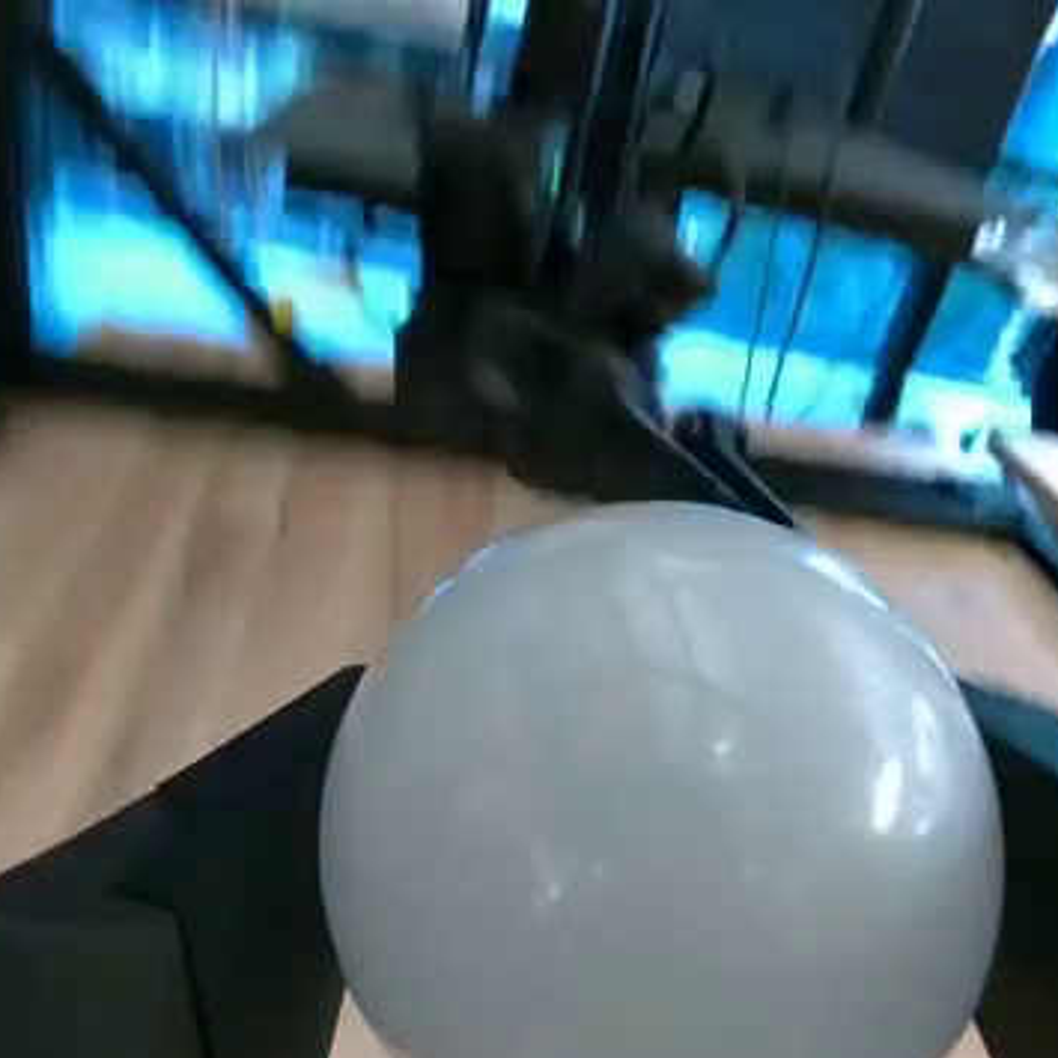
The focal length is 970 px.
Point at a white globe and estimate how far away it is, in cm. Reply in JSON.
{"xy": [666, 782], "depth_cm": 7.0}
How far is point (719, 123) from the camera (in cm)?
100.1
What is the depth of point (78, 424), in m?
0.604
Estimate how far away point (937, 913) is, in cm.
7.1
